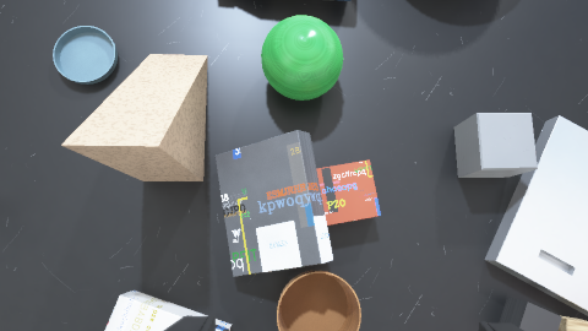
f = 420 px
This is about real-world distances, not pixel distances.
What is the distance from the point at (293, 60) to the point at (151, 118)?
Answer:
Around 0.114 meters.
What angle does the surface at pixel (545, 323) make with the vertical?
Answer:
Around 90°.
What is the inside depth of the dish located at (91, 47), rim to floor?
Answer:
Around 0.008 meters.
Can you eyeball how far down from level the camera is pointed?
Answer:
Around 80°.
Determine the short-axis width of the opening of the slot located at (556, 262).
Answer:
Around 0.007 meters.
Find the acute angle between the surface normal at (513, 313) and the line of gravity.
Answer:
Around 90°.
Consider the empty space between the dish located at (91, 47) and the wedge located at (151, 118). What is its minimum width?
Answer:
Around 0.026 meters.
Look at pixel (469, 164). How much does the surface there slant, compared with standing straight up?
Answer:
Around 0°.
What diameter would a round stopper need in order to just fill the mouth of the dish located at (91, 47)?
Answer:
Around 0.048 meters.
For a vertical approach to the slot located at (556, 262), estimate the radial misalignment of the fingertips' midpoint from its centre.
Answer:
Around 0.210 meters.
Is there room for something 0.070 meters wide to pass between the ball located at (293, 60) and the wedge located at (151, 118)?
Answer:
No.
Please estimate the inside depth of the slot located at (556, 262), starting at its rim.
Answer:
Around 0.007 meters.
